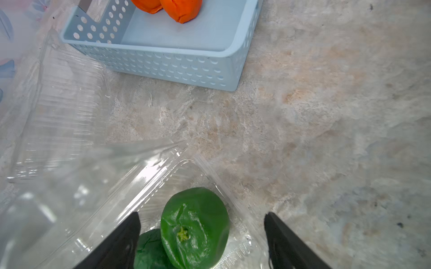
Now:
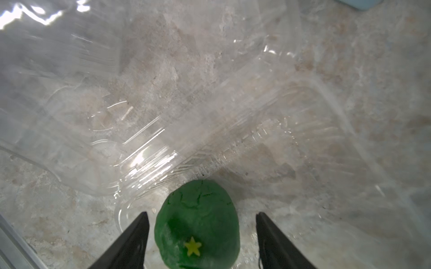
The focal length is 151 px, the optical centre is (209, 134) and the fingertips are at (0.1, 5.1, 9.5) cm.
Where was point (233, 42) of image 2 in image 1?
[168, 127]
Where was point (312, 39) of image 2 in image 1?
[212, 113]
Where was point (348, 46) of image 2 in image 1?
[233, 112]
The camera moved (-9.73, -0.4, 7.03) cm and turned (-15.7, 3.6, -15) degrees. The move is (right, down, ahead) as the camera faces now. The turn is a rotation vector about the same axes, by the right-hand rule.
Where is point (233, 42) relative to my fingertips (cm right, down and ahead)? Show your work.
Same point in image 1: (168, 127)
Lens distortion: small
Corrected for the turn = (168, 127) rotated by (15.7, -3.6, 15) degrees = (164, 71)
Shift in x = 164 - 233 = -69 px
Pixels from centre = 164 - 209 = -45 px
Depth = (focal length * move right - pixels from centre * move ahead) / shift = (151 * (-9.73) - (-45) * 7.03) / (-69) = (-1469.23 - (-316.35)) / (-69) = -1152.88 / (-69) = 16.7 cm
Right of the camera ~ 2.6 cm
Down from the camera ~ -9.6 cm
From the fingertips = (right, down, depth) - fingertips = (2.6, -9.6, 16.7) - (0.1, 5.1, 9.5) = (2.5, -14.7, 7.2) cm
If I closed now, would that point be between the fingertips? no
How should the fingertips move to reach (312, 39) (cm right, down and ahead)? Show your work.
Same point in image 1: (212, 113)
Lens distortion: small
Corrected for the turn = (212, 113) rotated by (15.7, -3.6, 15) degrees = (214, 69)
Shift in x = 214 - 312 = -98 px
Pixels from centre = 214 - 209 = 5 px
Depth = (focal length * move right - pixels from centre * move ahead) / shift = (151 * (-9.73) - 5 * 7.03) / (-98) = (-1469.23 - 35.15) / (-98) = -1504.38 / (-98) = 15.4 cm
Right of the camera ~ 10.5 cm
Down from the camera ~ -9.1 cm
From the fingertips = (right, down, depth) - fingertips = (10.5, -9.1, 15.4) - (0.1, 5.1, 9.5) = (10.4, -14.2, 5.9) cm
If I closed now, would that point be between the fingertips? no
